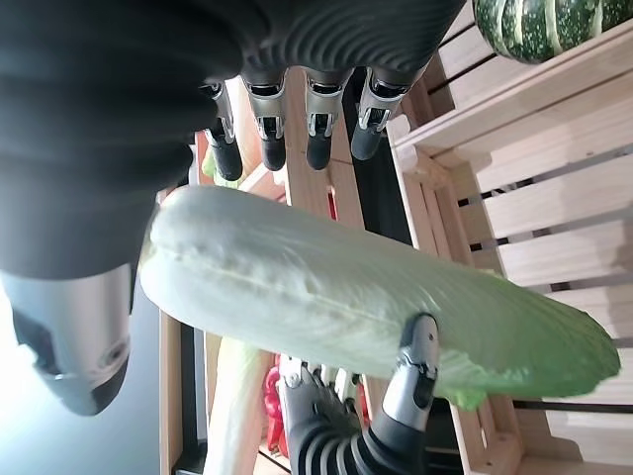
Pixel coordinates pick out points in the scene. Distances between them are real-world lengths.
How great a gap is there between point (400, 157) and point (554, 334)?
1.033 ft

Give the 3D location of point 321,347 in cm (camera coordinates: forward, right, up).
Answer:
(16.7, 1.1, -5.1)

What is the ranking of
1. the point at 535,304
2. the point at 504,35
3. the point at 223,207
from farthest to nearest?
the point at 504,35 > the point at 535,304 > the point at 223,207

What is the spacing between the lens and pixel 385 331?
0.164 meters

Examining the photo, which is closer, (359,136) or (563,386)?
(359,136)

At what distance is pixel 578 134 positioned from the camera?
435mm

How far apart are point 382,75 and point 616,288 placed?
0.482 m

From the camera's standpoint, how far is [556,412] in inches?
16.63

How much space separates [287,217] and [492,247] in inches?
18.03

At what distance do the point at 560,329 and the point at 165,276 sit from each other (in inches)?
10.18

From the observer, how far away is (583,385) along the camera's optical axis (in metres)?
0.227

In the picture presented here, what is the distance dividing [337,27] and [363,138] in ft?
0.305

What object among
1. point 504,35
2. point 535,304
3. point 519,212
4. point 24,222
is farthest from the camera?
point 519,212

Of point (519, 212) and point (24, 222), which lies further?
point (519, 212)

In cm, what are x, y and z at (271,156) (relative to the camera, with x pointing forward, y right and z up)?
(16.6, -1.6, 5.1)

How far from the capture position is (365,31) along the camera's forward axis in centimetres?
7.1

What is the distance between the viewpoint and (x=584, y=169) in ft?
1.409

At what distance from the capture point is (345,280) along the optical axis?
6.11 inches

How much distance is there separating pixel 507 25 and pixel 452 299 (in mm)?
381

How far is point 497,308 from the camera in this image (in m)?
0.199

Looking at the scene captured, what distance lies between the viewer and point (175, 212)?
14.1cm

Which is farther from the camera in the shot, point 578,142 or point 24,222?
point 578,142

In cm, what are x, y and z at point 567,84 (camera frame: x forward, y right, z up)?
(35.9, 30.8, 19.5)
